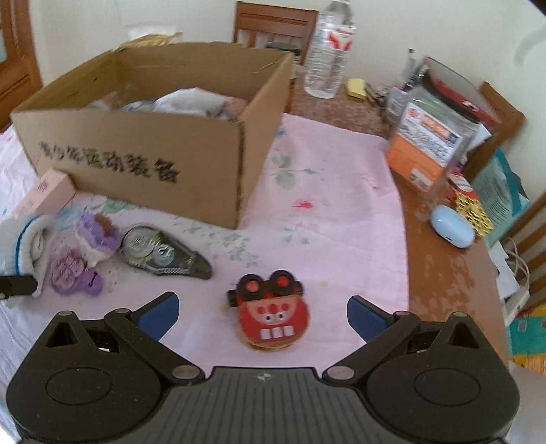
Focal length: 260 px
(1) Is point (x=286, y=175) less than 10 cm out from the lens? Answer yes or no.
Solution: no
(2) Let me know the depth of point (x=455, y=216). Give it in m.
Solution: Its depth is about 0.251 m.
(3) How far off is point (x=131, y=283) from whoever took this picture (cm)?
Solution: Roughly 18.2 cm.
